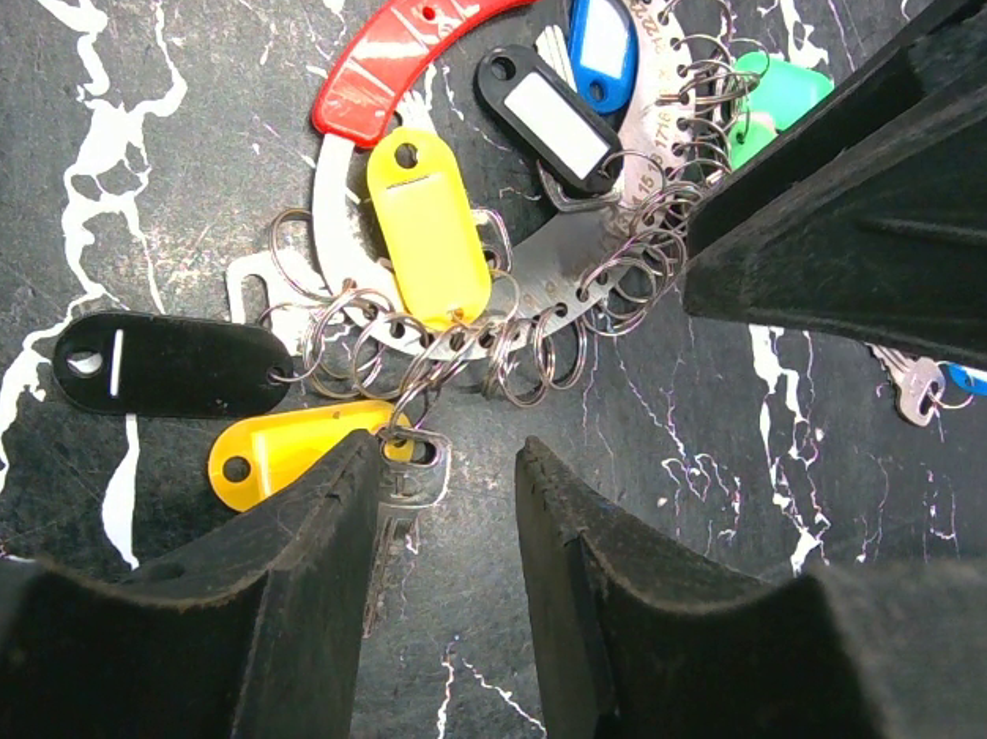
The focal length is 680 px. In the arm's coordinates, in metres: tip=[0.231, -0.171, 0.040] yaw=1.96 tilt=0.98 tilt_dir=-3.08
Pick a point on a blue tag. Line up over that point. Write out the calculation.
Blue tag: at (603, 44)
Spot straight below the gripper: (405, 440)
Gap right in the picture: about 0.059 m
Gap up in the picture: about 0.111 m
Picture right, in the arm's axes = (cos(yaw), sin(yaw)) = (cos(1.96), sin(1.96)) = (-0.379, 0.925)
Picture up, in the arm's axes = (-sin(yaw), cos(yaw)) = (-0.925, -0.379)
Move = gap right * picture right + gap up * picture up = 0.059 * (-0.379, 0.925) + 0.111 * (-0.925, -0.379) = (-0.125, 0.013) m
Goal = tip + move = (0.231, -0.171) + (-0.125, 0.013) = (0.106, -0.158) m
Length of the move = sqrt((-0.125)^2 + 0.013^2) = 0.126 m
Lined up to begin with (within 0.02 m)? 0.126 >= 0.02, so no
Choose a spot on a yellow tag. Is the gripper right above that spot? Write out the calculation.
Yellow tag: at (418, 191)
Spot straight below the gripper: (405, 440)
Gap right in the picture: about -0.002 m
Gap up in the picture: about 0.059 m
Picture right, in the arm's axes = (cos(yaw), sin(yaw)) = (cos(1.96), sin(1.96)) = (-0.379, 0.925)
Picture up, in the arm's axes = (-sin(yaw), cos(yaw)) = (-0.925, -0.379)
Move = gap right * picture right + gap up * picture up = -0.002 * (-0.379, 0.925) + 0.059 * (-0.925, -0.379) = (-0.054, -0.024) m
Goal = tip + move = (0.231, -0.171) + (-0.054, -0.024) = (0.177, -0.195) m
Length of the move = sqrt((-0.054)^2 + (-0.024)^2) = 0.059 m
Lined up (within 0.02 m)? 0.059 >= 0.02, so no
